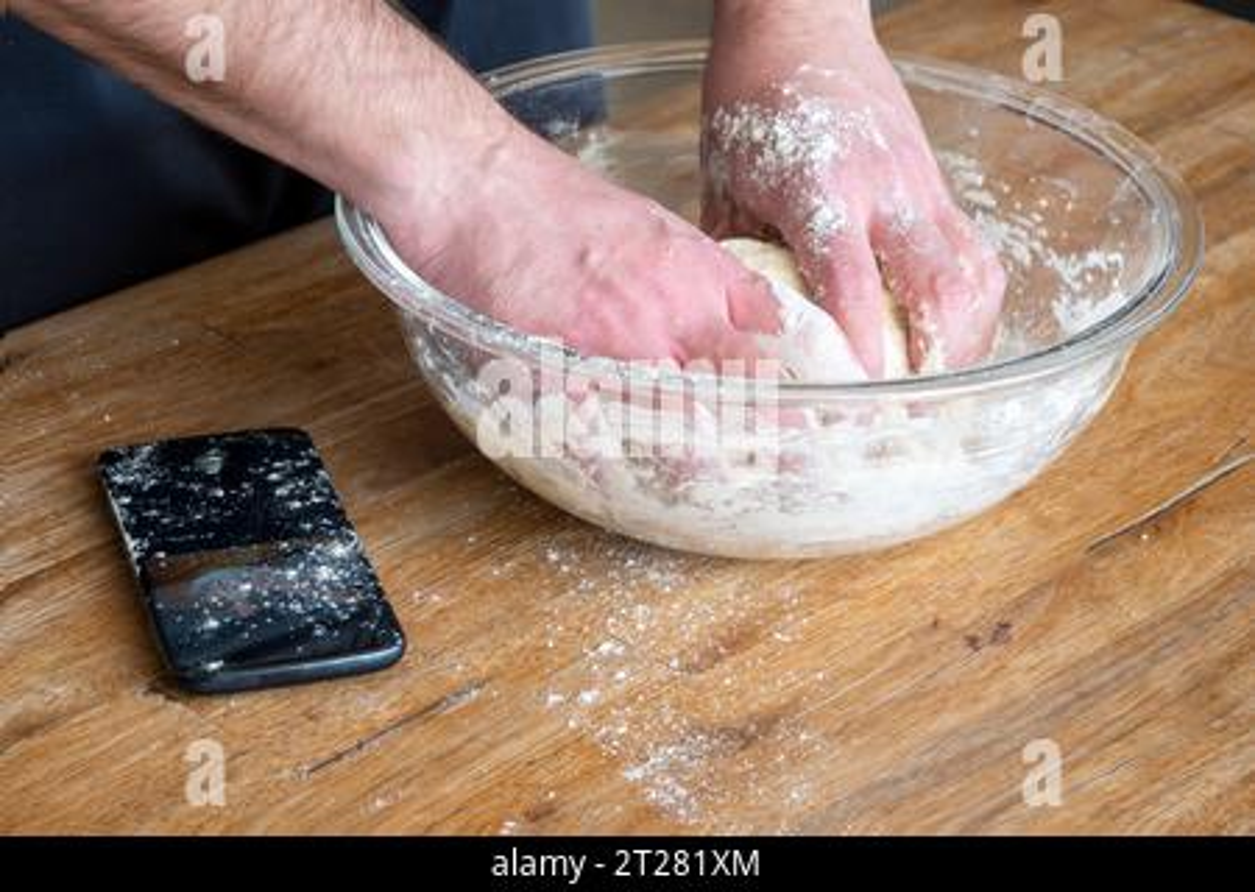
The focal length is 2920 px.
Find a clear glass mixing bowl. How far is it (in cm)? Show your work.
Position in the image: (815, 436)
Edge pixels: (430, 386), (1192, 277)
Apparent span = sqrt((1192 - 430)^2 + (386 - 277)^2) = 770 px
Physical span: about 26.9 cm
Distance from the camera = focal length * physical span / apparent span = 2920 * 26.9 / 770 = 102.0 cm
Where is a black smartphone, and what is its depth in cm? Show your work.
Position in the image: (249, 561)
Edge pixels: (121, 447), (372, 670)
Apparent span = sqrt((372 - 121)^2 + (670 - 447)^2) = 336 px
Physical span: about 11.7 cm
Distance from the camera = focal length * physical span / apparent span = 2920 * 11.7 / 336 = 101.7 cm
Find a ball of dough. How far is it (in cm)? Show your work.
Position in the image: (815, 321)
Edge pixels: (723, 243), (899, 377)
Apparent span = sqrt((899 - 723)^2 + (377 - 243)^2) = 221 px
Physical span: about 7.8 cm
Distance from the camera = focal length * physical span / apparent span = 2920 * 7.8 / 221 = 103.1 cm
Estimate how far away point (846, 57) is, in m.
1.168
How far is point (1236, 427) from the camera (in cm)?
113.3
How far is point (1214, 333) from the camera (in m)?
1.201
